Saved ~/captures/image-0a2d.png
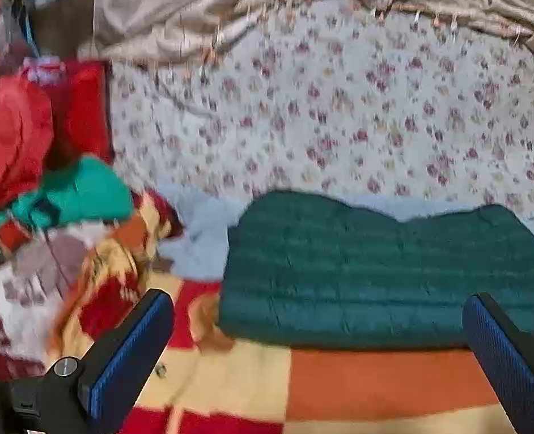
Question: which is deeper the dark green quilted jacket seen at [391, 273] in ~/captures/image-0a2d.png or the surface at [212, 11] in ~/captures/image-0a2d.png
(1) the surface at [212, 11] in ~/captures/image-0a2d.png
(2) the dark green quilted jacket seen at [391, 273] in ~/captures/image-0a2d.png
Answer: 1

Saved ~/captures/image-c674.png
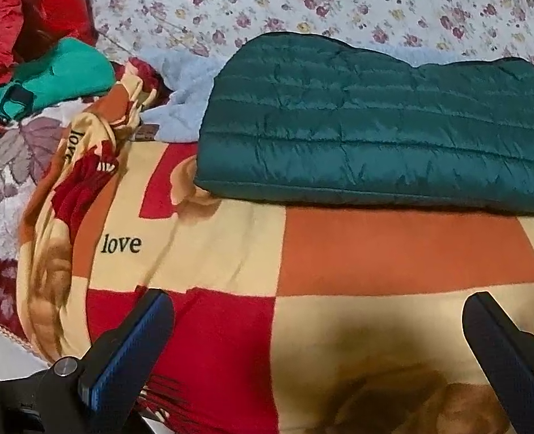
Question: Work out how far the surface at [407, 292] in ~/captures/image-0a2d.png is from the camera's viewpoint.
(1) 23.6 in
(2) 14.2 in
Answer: 2

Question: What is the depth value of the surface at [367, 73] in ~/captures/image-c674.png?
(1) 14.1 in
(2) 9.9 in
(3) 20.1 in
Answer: 1

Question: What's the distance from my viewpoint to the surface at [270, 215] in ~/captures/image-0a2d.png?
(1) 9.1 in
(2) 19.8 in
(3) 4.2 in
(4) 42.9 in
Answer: 2

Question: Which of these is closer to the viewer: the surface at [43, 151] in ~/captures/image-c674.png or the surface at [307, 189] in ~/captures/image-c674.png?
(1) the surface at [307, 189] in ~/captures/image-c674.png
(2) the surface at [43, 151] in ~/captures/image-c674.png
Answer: 1

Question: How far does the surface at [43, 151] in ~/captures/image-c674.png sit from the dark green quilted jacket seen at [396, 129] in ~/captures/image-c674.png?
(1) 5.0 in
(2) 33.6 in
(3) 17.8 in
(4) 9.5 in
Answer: 3

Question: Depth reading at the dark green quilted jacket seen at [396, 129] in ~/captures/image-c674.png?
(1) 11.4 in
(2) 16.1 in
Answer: 1

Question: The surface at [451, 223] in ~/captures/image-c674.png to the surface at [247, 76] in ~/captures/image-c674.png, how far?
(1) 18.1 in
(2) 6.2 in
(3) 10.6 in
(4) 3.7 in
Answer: 3

